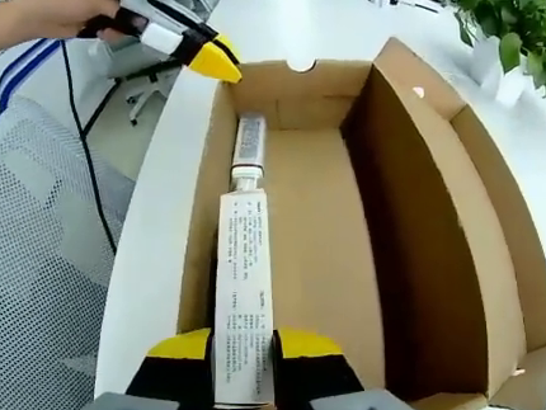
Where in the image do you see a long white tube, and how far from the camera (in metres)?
[245,282], 0.123 metres

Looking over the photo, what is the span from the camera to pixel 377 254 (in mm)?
213

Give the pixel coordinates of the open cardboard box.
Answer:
(446, 206)

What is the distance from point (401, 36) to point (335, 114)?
489 mm

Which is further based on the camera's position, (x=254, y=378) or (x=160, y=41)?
(x=160, y=41)

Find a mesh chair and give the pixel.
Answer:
[1,295]

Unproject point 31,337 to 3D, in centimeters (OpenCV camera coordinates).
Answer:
(-20.2, 11.3, 13.5)

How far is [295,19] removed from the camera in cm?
57.8

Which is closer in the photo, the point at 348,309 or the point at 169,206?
the point at 348,309

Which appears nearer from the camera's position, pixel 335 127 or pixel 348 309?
pixel 348 309

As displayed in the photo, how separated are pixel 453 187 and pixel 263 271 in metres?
0.138

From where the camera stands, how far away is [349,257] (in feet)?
0.702

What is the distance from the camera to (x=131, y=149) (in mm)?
1480

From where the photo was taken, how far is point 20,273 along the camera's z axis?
14.3 cm

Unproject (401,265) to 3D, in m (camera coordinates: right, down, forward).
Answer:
(0.102, 0.046, 0.190)

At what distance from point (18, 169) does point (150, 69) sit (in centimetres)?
164.7

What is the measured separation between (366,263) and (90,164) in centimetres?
27.9

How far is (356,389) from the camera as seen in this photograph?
6.6 centimetres

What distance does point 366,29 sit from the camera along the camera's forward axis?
53.4 cm

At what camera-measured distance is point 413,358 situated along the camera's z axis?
0.487 feet
